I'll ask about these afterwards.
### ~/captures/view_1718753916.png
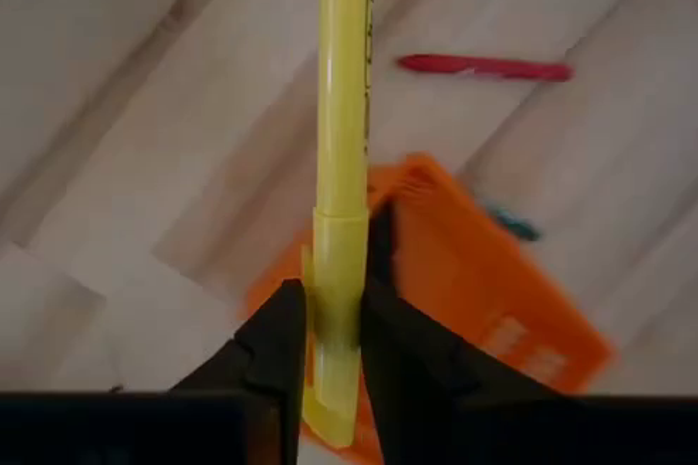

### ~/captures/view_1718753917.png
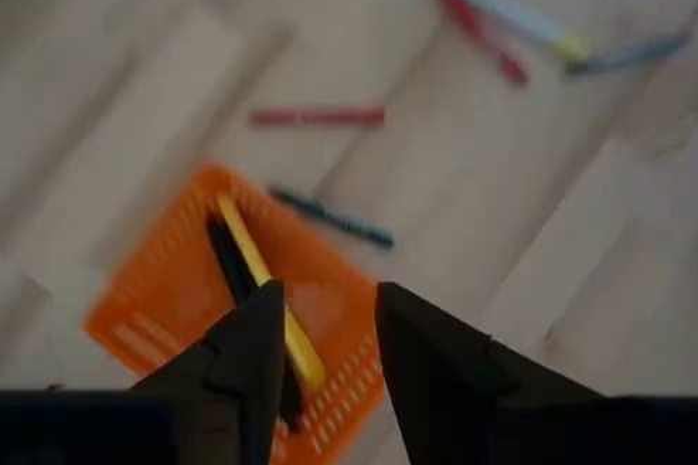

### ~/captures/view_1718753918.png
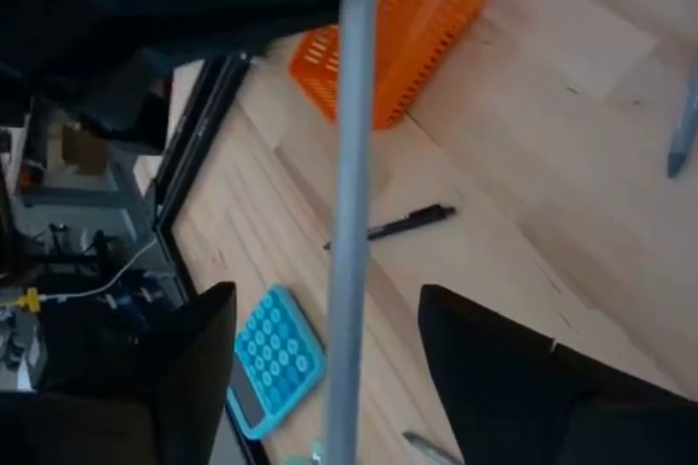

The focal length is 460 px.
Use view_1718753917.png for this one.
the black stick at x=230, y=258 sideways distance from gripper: left 5.2 centimetres
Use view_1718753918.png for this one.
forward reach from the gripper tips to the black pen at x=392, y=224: 27.9 centimetres
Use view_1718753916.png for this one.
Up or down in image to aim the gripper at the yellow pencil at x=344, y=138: up
